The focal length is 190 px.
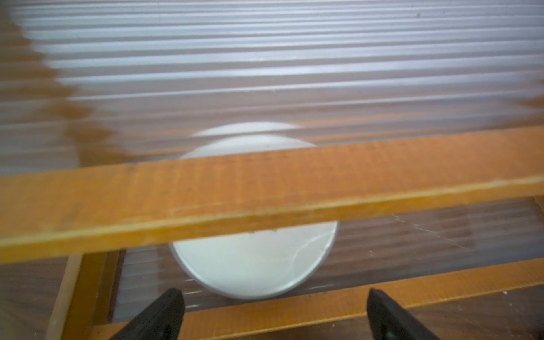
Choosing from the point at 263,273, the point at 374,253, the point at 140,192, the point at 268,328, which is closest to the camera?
the point at 140,192

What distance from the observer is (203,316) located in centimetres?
15.4

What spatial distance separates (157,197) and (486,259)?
0.977 feet

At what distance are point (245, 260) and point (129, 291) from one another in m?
0.156

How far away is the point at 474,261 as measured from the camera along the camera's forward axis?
0.638 feet

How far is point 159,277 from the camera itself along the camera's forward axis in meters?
0.178

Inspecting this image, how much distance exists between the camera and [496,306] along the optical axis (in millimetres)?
185

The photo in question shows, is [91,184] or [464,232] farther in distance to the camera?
[464,232]

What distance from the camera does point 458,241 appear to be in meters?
0.200

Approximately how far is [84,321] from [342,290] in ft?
0.676

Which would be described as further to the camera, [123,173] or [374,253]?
[374,253]

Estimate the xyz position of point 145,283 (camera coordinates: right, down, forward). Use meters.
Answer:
(-0.117, 0.085, 0.175)

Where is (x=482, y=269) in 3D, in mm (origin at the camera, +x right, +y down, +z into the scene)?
(199, 75, 180)

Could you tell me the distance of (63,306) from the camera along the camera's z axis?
137mm

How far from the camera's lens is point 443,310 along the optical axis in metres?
0.181

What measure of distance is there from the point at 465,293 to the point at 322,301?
0.417ft

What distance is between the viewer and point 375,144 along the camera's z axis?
61 mm

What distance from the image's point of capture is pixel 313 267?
0.086m

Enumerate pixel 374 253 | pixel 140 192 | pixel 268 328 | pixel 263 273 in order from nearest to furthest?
pixel 140 192
pixel 263 273
pixel 268 328
pixel 374 253

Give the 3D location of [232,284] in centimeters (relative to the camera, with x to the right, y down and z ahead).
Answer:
(-1.8, 4.2, 8.5)

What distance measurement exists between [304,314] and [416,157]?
5.71 inches

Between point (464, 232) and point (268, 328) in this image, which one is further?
point (464, 232)

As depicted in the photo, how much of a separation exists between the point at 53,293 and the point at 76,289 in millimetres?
69
